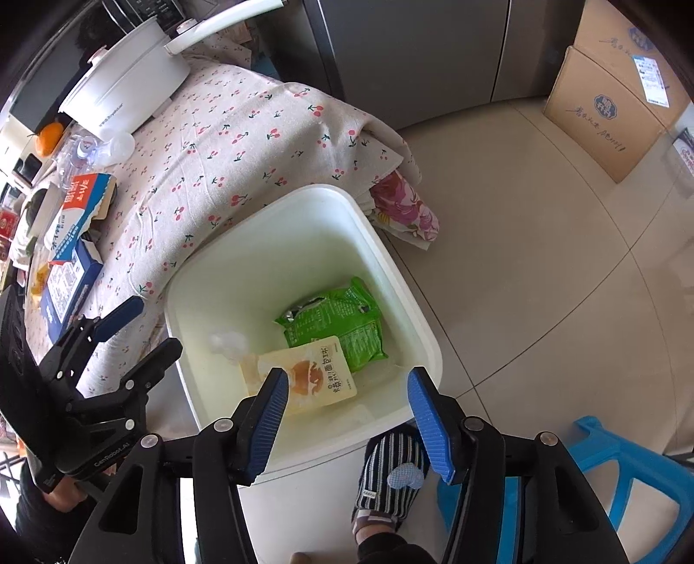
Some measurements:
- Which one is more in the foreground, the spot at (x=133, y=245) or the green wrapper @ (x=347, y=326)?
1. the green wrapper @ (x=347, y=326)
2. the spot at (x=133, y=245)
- 2
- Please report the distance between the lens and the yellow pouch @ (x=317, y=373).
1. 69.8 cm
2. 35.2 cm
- 2
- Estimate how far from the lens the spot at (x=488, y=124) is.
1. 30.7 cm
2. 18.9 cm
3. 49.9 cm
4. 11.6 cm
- 3
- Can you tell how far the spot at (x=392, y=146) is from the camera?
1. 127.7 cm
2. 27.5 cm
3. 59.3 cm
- 2
